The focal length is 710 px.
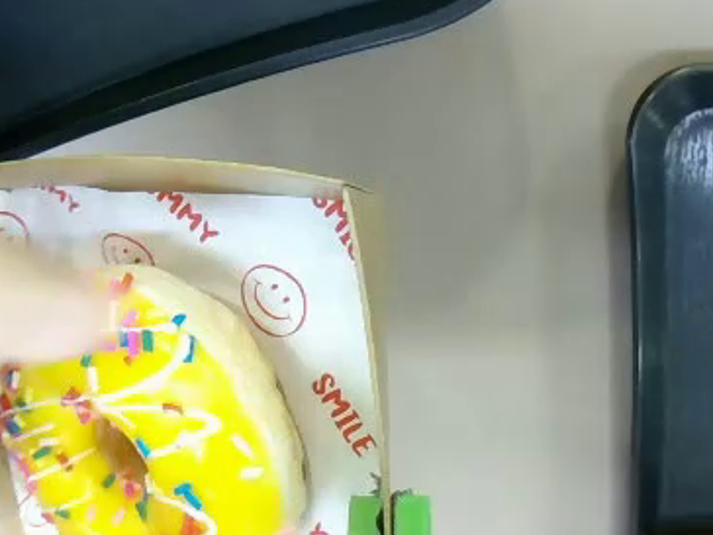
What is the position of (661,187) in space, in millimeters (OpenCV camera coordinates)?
(126, -36, 277)

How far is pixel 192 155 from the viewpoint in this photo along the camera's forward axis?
0.319m

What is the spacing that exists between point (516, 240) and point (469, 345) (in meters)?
0.054

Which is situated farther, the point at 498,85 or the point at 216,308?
the point at 498,85

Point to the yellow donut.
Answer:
[153,455]

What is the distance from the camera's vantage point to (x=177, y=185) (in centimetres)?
14.9

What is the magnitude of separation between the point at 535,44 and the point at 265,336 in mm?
180

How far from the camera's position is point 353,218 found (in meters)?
0.137

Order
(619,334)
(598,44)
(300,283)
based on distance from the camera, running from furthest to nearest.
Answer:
(619,334) → (598,44) → (300,283)

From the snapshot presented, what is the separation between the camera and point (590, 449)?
1.044ft

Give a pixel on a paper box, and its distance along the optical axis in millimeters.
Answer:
[330, 263], 143 millimeters

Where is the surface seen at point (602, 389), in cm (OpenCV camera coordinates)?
(11.1, 5.3, 30.4)

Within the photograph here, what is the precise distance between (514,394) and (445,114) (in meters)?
0.131

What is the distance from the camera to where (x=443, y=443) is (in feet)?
1.104

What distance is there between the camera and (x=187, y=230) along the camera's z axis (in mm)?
151

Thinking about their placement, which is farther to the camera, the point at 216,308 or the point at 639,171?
the point at 639,171

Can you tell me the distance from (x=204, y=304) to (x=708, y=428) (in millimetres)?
262

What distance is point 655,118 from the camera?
256 mm

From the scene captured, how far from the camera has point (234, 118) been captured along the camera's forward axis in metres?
0.309
